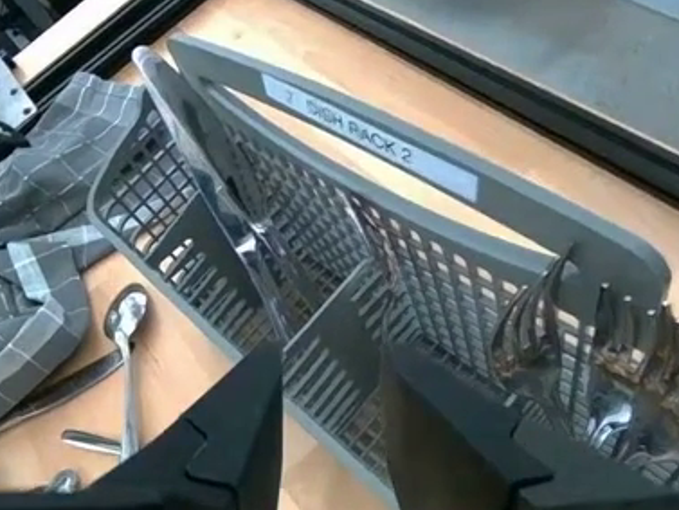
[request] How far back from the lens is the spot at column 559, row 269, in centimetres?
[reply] 17.8 centimetres.
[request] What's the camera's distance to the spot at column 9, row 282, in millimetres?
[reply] 476 millimetres.
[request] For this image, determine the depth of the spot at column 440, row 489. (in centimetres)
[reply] 7.8 centimetres.
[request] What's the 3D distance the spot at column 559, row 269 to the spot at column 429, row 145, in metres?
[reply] 0.054 metres.
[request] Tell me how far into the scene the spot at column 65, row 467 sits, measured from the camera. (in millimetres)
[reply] 399 millimetres.
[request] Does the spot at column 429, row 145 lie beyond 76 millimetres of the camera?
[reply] Yep.
